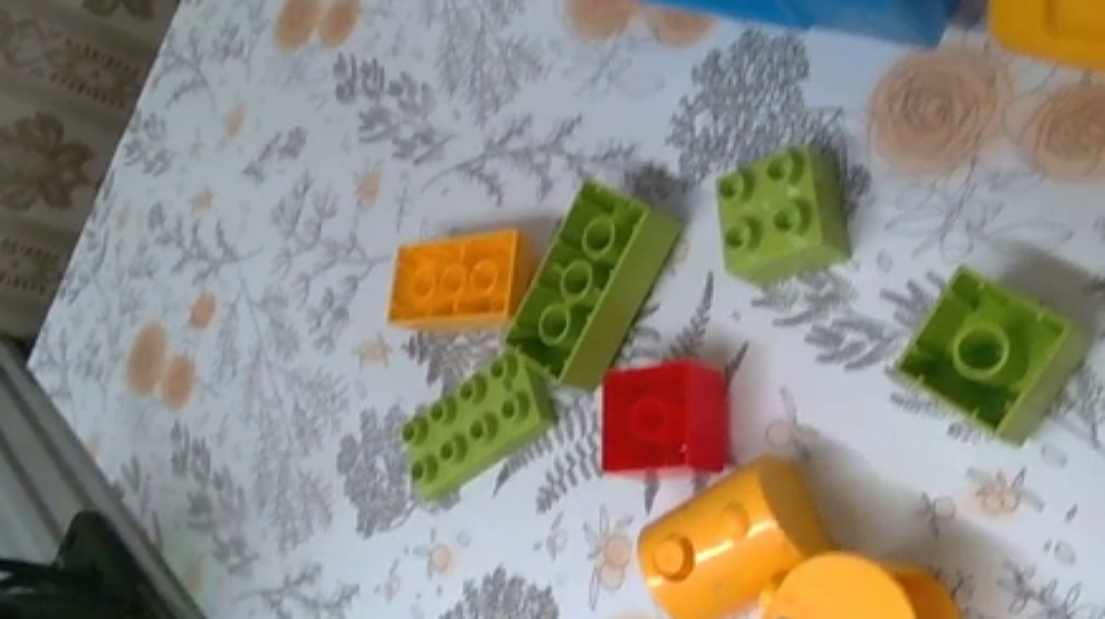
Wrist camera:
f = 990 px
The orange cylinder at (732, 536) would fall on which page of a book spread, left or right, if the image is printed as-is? Right
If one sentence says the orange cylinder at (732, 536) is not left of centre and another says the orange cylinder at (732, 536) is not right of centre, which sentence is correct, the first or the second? The first
